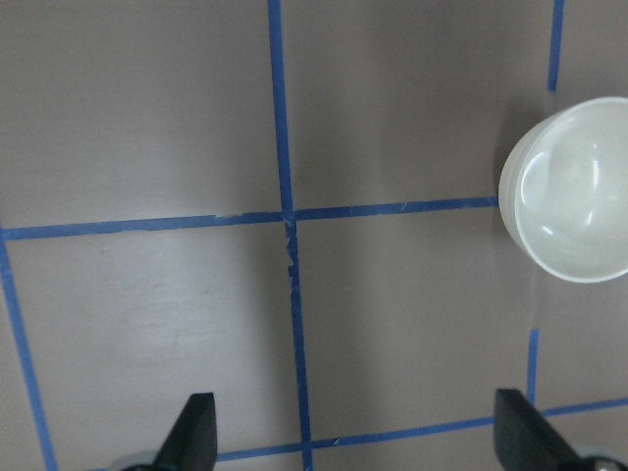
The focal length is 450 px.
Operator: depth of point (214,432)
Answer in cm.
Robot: Approximately 14.5cm
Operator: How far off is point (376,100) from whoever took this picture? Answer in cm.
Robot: Approximately 44.8cm
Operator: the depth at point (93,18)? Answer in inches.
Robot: Approximately 16.4in
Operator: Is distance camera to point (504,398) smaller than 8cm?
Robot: No
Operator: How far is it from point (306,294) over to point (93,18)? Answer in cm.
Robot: Approximately 33.4cm
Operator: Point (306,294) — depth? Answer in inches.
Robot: Approximately 19.0in
